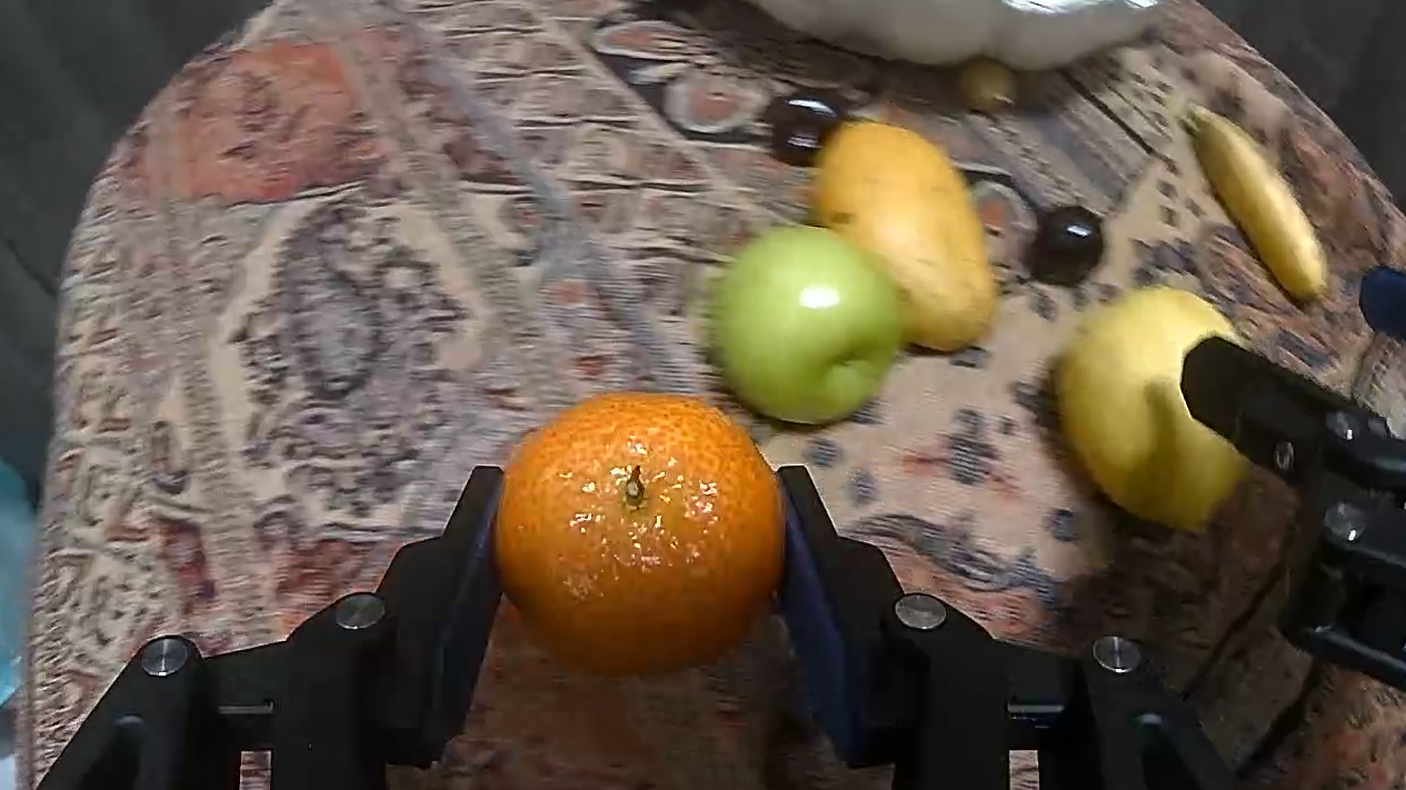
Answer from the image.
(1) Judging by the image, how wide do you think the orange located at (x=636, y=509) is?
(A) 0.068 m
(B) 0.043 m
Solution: (B) 0.043 m
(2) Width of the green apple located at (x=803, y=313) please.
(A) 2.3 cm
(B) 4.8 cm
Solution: (B) 4.8 cm
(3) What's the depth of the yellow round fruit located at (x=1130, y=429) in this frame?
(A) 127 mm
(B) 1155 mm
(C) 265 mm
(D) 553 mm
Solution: (A) 127 mm
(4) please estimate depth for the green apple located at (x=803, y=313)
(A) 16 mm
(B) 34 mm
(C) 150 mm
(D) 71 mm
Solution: (C) 150 mm
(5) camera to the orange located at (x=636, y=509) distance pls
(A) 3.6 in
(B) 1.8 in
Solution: (A) 3.6 in
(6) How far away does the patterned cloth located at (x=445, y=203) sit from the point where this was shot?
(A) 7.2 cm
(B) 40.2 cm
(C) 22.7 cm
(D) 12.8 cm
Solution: (C) 22.7 cm
